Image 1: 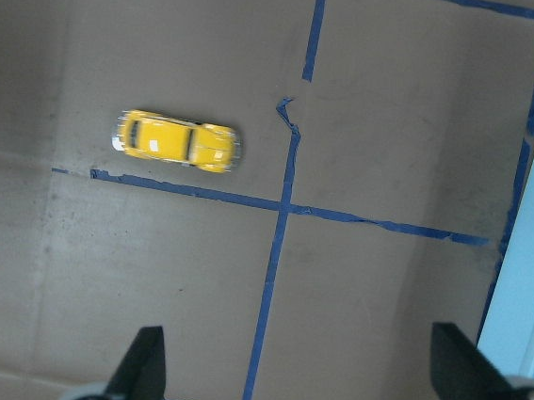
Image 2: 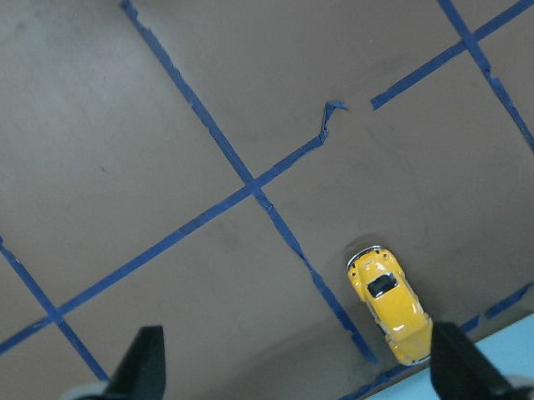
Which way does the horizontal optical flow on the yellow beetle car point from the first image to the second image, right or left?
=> Right.
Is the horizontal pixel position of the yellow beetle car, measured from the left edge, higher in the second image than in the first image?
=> Yes.
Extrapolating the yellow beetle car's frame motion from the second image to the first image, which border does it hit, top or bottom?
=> Top.
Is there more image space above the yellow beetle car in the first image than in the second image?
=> No.
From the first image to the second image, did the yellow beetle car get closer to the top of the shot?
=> No.
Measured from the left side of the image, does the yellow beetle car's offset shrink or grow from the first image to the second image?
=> Grow.
